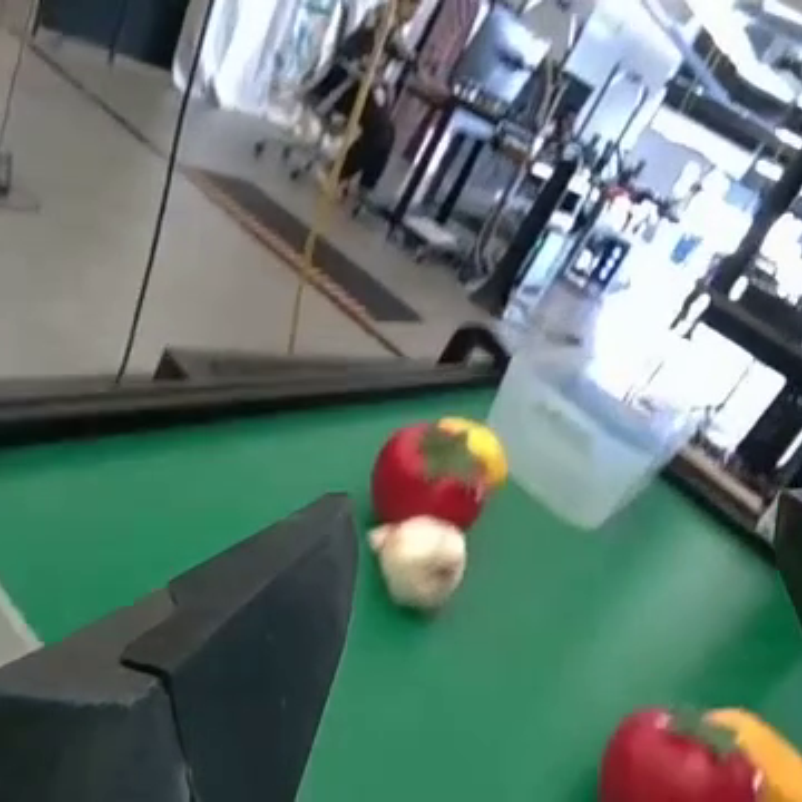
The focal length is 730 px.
Question: Cutting the photo along a vertical line between the yellow fruit at (794, 769) and the garlic bulb, which half, left or right, would the garlic bulb end up in?
A. left
B. right
Answer: A

Question: After swapping the red fruit at (676, 760) with the garlic bulb, is the red fruit at (676, 760) on the right or left side of the garlic bulb, as seen by the camera?
A. left
B. right
Answer: A

Question: Would the centre of the photo get closer to the yellow fruit at (794, 769) if the yellow fruit at (794, 769) were nudged slightly rightward?
A. yes
B. no
Answer: B

Question: Which half, top or bottom, does the red fruit at (676, 760) occupy after the frame is given a three-quarter turn anticlockwise?
A. top
B. bottom
Answer: B

